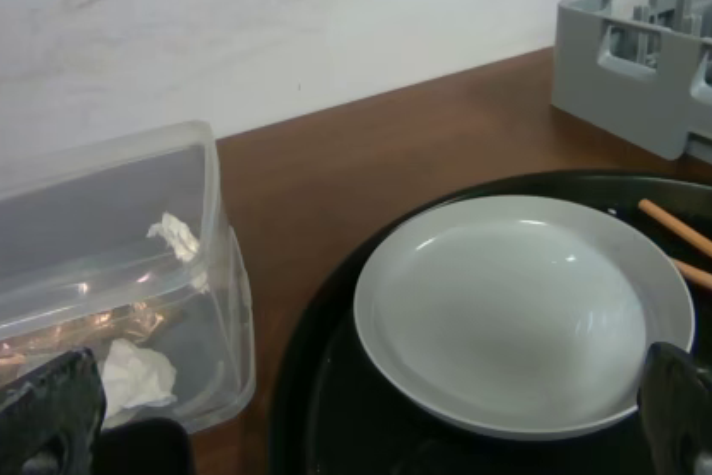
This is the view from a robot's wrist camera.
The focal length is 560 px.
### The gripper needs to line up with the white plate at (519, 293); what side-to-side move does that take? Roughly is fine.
With respect to the gripper tips, the lateral displacement of the white plate at (519, 293) is 9 centimeters to the right.

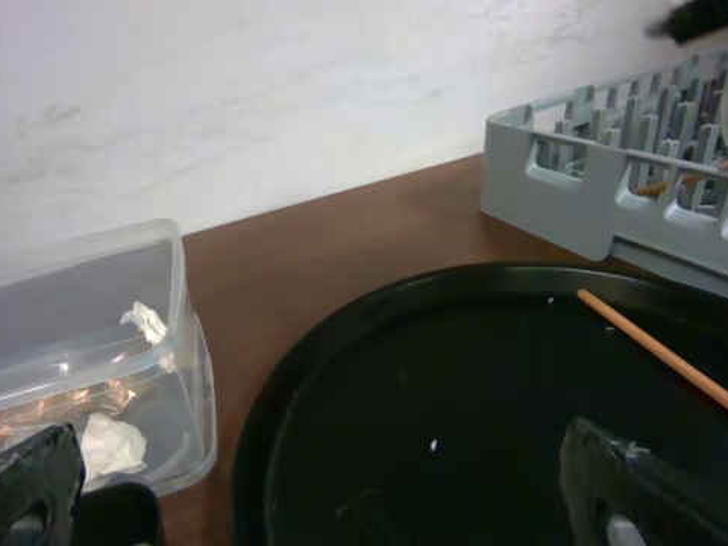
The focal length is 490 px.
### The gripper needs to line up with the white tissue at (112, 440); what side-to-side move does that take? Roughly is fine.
With respect to the gripper tips, the lateral displacement of the white tissue at (112, 440) is 12 centimeters to the left.

